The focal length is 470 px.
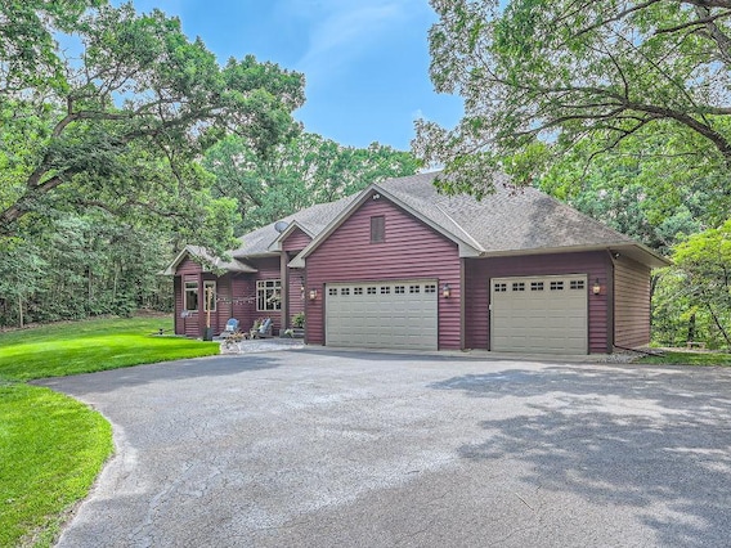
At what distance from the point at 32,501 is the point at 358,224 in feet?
39.0

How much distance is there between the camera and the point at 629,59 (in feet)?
30.0

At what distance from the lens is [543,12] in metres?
6.98

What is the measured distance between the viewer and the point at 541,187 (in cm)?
1270

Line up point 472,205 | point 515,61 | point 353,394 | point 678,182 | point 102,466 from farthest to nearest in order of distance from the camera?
point 472,205, point 678,182, point 515,61, point 353,394, point 102,466

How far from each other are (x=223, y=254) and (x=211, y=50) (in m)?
5.51

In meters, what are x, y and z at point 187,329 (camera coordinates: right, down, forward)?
(-8.07, 2.54, 21.38)

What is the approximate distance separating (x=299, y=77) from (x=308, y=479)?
1110cm

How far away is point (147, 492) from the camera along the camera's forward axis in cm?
355

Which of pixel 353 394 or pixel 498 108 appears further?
pixel 498 108

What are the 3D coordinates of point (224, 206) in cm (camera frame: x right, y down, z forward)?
(-412, -198, 1379)

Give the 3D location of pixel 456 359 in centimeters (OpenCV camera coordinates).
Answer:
(225, 212, 1143)

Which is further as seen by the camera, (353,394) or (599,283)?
(599,283)

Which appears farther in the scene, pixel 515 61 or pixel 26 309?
pixel 26 309

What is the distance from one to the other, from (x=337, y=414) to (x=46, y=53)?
835cm

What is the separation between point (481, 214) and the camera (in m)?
14.6

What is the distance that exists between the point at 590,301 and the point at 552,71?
583 cm

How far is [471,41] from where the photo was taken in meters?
8.33

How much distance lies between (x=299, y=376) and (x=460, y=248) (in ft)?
20.1

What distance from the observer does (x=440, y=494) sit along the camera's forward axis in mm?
3306

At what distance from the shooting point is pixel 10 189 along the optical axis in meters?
13.4

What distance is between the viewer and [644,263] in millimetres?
14766

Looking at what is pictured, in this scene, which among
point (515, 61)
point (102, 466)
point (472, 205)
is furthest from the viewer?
point (472, 205)
